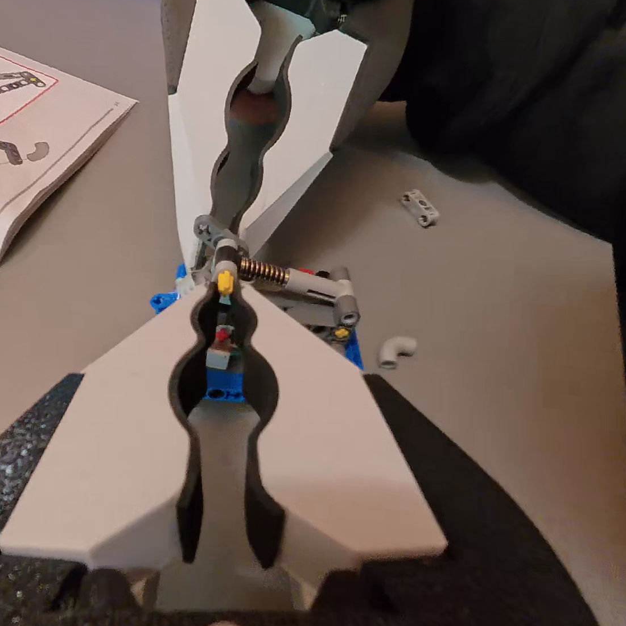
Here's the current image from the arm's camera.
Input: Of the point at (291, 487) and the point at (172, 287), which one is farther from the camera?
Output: point at (172, 287)
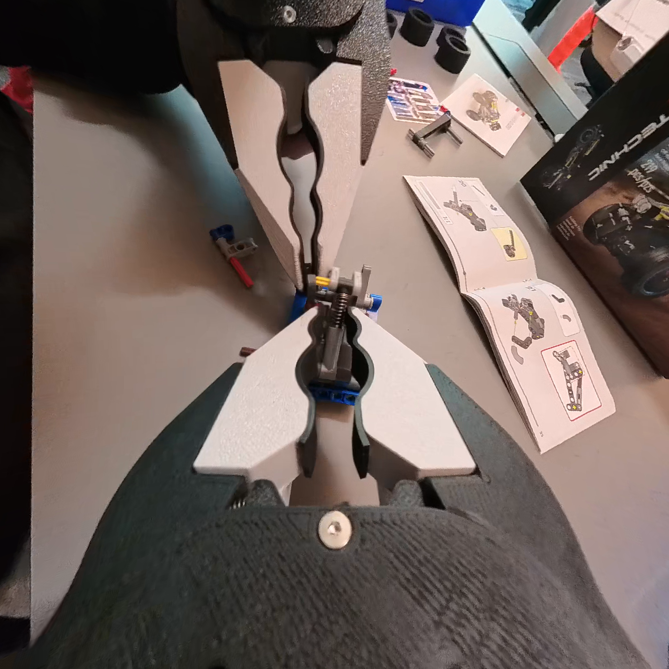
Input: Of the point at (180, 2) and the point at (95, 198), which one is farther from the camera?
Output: point at (95, 198)
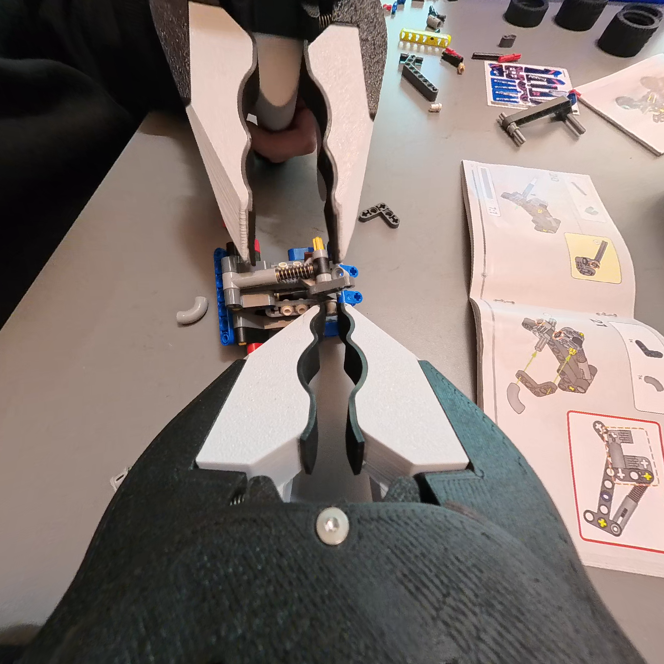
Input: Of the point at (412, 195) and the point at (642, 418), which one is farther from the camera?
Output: point at (412, 195)
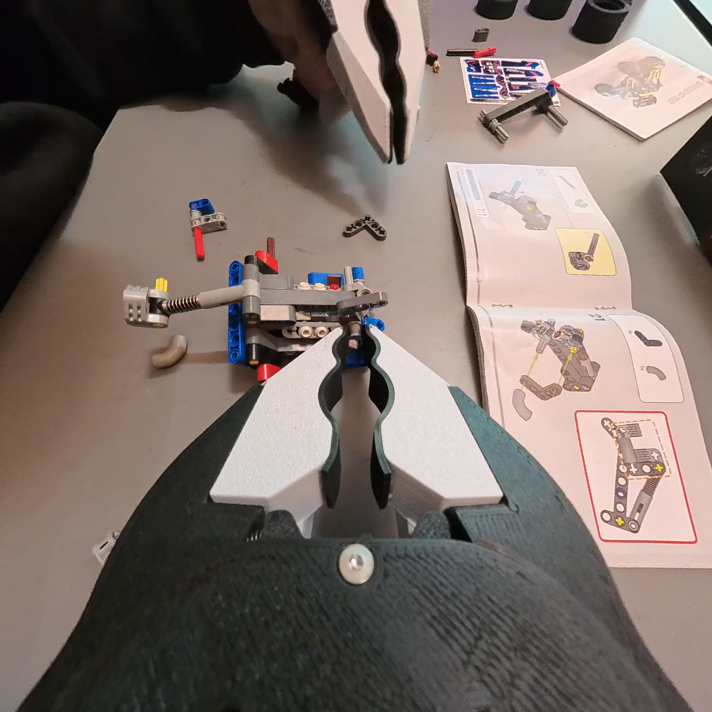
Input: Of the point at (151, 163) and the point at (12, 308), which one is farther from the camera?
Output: point at (151, 163)
